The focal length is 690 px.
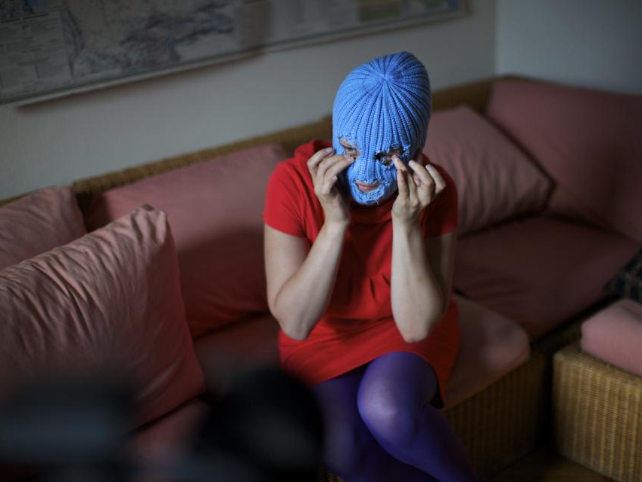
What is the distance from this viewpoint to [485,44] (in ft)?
9.18

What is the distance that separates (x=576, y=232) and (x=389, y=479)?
4.01ft

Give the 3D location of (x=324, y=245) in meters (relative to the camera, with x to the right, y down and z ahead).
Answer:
(0.01, 0.01, 1.37)

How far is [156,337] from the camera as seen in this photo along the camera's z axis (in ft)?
4.61

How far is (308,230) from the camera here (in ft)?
4.82

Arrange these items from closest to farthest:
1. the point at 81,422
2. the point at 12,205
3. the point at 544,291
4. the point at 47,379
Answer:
the point at 81,422, the point at 47,379, the point at 12,205, the point at 544,291

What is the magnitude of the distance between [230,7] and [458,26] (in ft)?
3.38

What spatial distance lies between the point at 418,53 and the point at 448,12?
20 centimetres

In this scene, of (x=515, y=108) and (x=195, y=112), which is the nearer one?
(x=195, y=112)

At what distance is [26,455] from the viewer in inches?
28.1

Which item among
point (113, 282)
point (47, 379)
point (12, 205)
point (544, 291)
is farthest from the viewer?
point (544, 291)

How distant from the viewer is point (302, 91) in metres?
2.29

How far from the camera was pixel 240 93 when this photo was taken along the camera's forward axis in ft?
7.03

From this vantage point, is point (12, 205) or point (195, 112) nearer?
point (12, 205)

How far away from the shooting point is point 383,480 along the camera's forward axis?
4.54 ft

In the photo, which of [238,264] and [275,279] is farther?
[238,264]

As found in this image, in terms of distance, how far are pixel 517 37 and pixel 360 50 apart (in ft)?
2.56

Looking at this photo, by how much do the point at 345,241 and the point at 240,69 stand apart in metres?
0.86

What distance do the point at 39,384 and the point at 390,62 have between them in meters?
0.85

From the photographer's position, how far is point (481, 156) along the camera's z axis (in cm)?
228

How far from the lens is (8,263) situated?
1.47 metres

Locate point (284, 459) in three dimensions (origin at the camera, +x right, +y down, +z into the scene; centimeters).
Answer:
(-4, 23, 75)

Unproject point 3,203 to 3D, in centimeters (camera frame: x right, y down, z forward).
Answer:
(-78, -9, 171)
